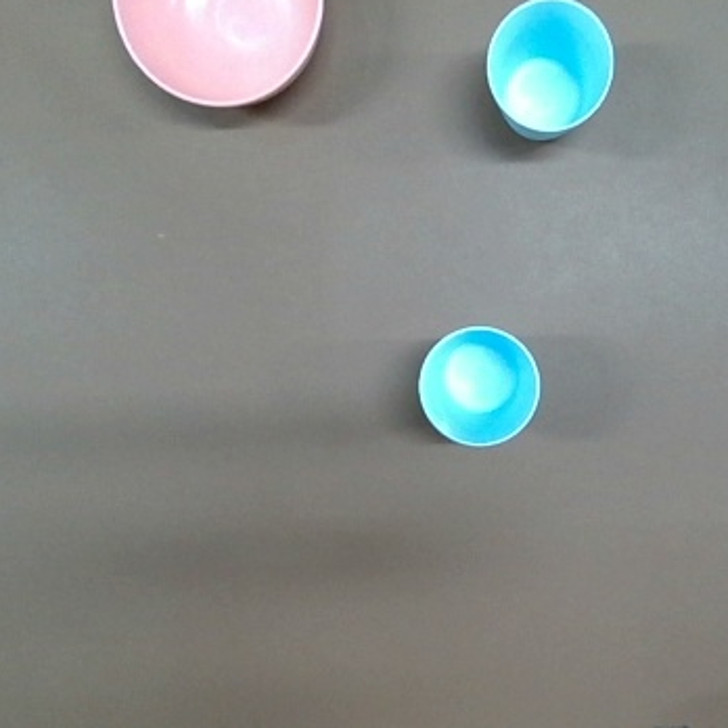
A grasp on the bright sky-blue cup seen at 553,55 requires a jaw opening of about 3 inches.
From the lens, the bright sky-blue cup seen at 553,55 is about 21 inches away.
